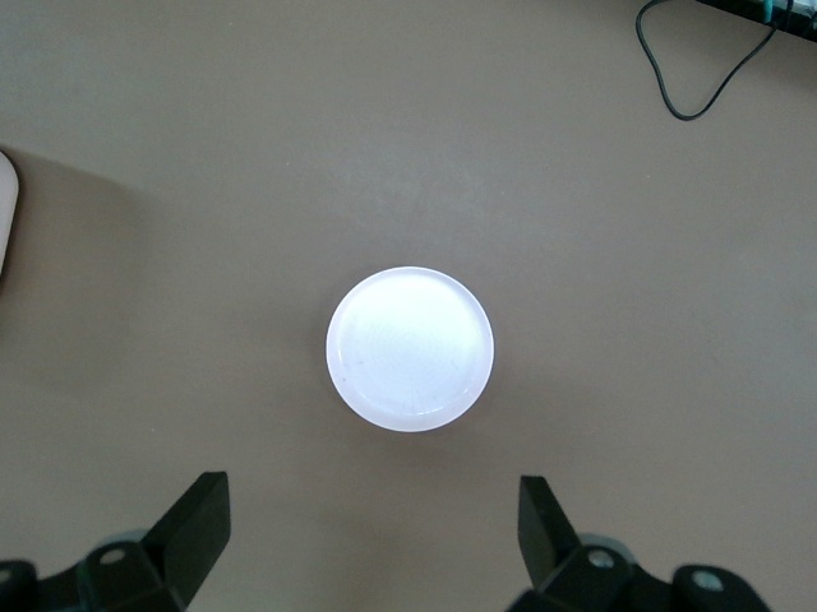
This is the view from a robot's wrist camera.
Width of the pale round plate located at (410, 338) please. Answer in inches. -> Looks like 7.3 inches.
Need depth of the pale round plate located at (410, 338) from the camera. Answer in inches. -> Estimated at 22.1 inches.
